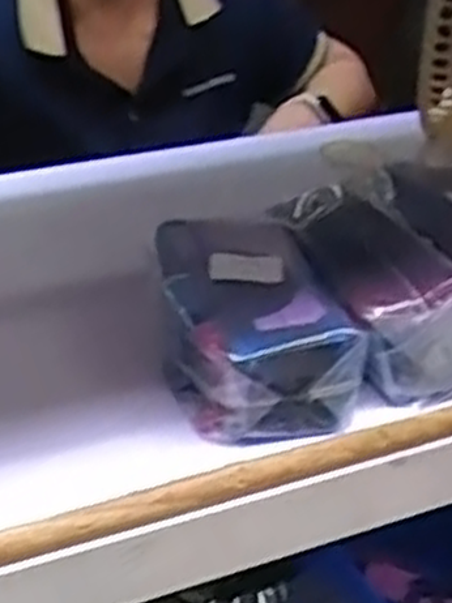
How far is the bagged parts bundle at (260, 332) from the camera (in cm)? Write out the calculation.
Endpoints: (257, 221), (257, 442)
Real span: about 9.6 cm
Span in the image = 442 - 221 = 221 px
Focal length: about 1000 px
Distance from the camera = focal length * real span / span in the image = 1000 * 9.6 / 221 = 43.4 cm
